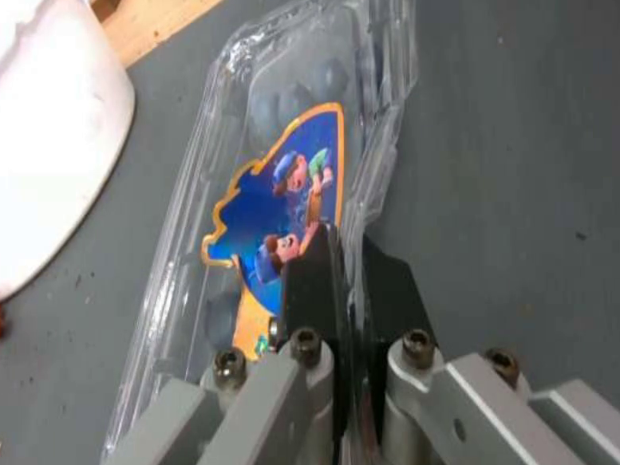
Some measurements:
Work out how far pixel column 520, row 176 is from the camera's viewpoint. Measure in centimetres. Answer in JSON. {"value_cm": 13.6}
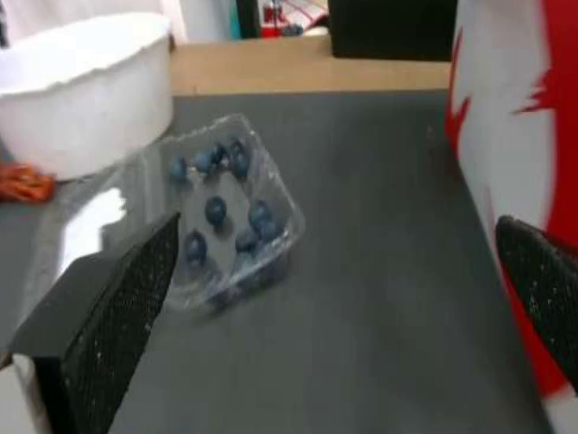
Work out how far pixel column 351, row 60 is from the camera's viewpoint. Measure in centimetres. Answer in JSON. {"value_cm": 59.4}
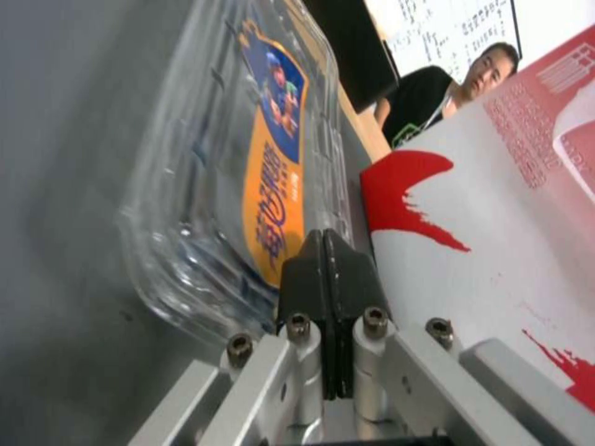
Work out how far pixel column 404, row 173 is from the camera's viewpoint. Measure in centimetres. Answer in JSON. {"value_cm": 32.1}
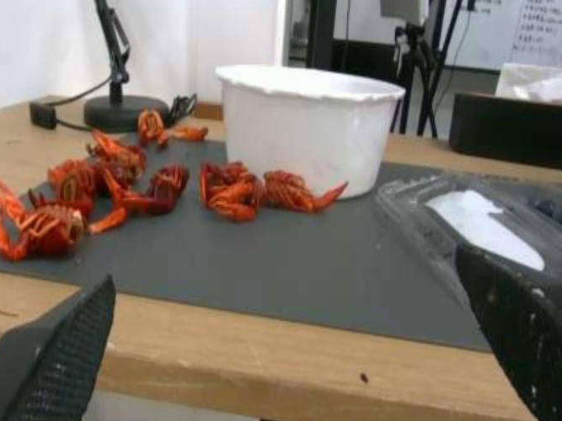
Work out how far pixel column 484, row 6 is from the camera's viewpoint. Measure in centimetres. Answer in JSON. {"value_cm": 244.4}
